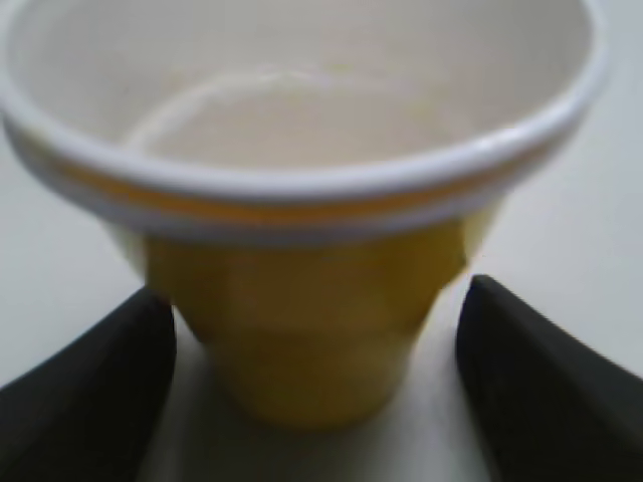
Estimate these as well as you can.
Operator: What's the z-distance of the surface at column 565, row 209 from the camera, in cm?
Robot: approximately 15.4 cm
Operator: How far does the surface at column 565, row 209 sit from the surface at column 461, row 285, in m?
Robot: approximately 0.046 m
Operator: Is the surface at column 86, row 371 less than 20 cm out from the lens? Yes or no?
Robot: yes
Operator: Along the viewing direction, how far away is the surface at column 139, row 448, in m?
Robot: approximately 0.101 m
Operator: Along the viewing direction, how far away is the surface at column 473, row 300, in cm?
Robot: approximately 11.1 cm
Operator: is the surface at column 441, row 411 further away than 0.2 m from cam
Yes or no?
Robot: no
